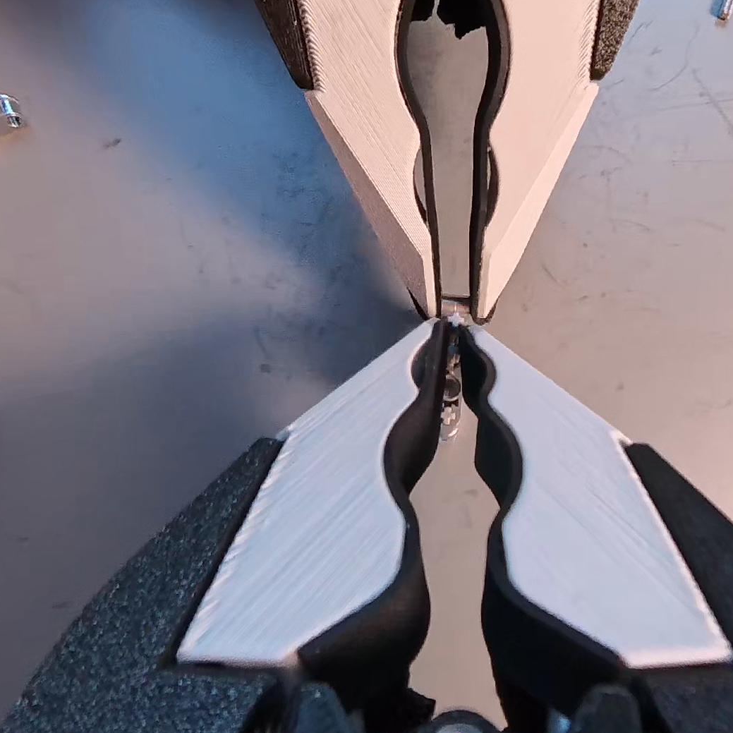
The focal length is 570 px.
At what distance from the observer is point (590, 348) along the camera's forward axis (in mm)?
181

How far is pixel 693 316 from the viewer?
17.7 centimetres

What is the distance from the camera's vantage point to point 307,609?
0.07m

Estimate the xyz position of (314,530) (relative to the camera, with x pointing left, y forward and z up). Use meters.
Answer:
(0.006, 0.081, -0.023)

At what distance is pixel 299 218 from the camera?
207mm

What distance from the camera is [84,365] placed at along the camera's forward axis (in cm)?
20.7

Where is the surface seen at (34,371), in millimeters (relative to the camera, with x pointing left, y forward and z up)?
(106, 209, -3)

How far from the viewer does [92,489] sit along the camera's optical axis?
19.8cm

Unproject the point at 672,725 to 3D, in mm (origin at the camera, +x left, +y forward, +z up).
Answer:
(-31, 52, -37)

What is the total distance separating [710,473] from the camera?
166 millimetres

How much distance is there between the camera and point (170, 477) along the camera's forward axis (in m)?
0.20

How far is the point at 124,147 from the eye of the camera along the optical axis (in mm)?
222
